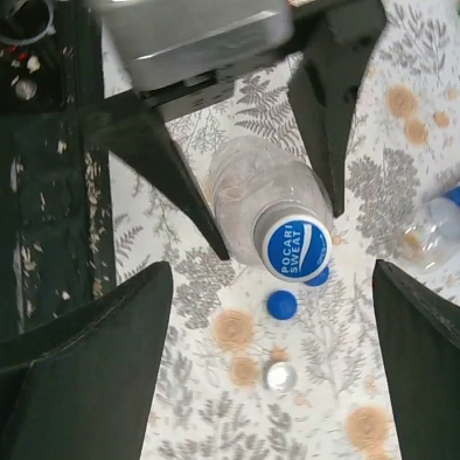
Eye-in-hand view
which way does the blue cap at x=283, y=302 need to move to get to the bottle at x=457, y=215? left or right?
Right.

To place the blue cap at x=283, y=302 at the bottle, would a person move it down or up in the picture?
Up.

